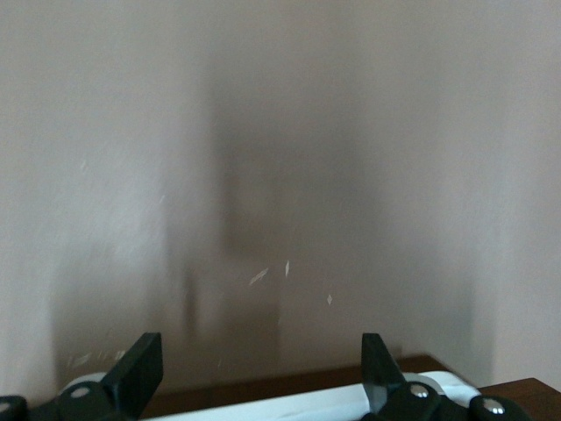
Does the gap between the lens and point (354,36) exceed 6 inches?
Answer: Yes
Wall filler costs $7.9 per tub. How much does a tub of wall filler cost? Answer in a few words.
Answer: $7.9 per tub
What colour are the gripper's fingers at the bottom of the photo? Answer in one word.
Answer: Black
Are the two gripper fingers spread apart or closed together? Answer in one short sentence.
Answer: The two gripper fingers are spread apart.
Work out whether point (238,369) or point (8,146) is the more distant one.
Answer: Point (238,369)
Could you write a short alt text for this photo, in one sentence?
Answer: A robot gripper faces a plain, scuffed wall with blurry shadows on it.
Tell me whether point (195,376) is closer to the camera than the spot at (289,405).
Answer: No
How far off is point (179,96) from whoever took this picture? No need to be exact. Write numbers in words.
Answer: Ten inches
